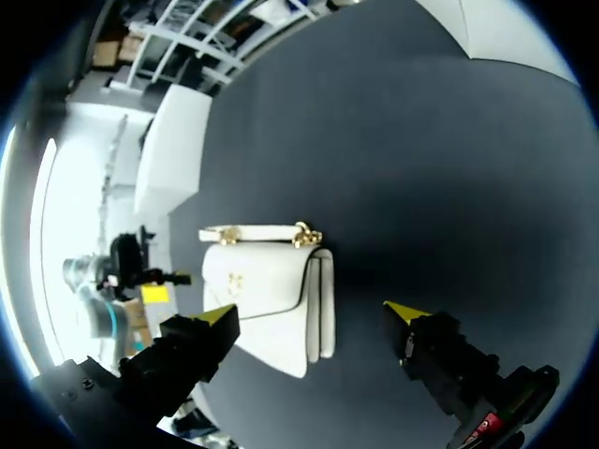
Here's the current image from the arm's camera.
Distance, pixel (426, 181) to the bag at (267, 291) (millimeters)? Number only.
183
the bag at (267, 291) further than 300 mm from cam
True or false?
false
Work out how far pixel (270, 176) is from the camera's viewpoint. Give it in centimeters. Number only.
27.1
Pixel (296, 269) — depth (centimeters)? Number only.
17.0
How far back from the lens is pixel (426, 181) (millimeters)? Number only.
155
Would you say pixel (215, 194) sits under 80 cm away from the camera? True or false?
true
